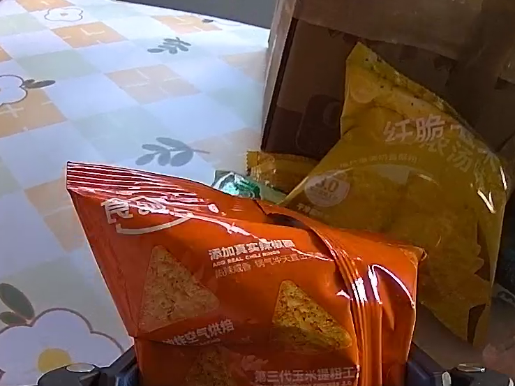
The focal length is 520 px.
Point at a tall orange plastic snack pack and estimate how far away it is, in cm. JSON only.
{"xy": [271, 325], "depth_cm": 11.2}
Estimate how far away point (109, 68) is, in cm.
38.5
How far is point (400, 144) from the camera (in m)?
0.24
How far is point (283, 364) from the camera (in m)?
0.11
